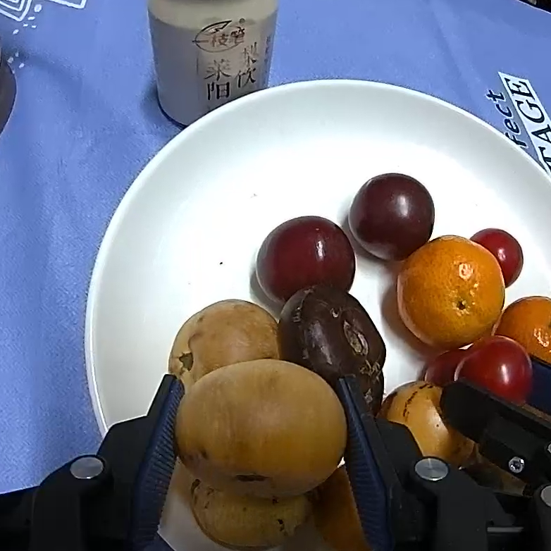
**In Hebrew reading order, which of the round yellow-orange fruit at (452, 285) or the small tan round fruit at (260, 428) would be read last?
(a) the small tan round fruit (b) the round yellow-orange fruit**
a

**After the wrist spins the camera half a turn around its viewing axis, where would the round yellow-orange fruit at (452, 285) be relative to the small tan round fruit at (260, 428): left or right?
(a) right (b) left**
b

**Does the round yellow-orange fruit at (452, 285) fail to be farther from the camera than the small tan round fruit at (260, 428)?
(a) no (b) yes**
a

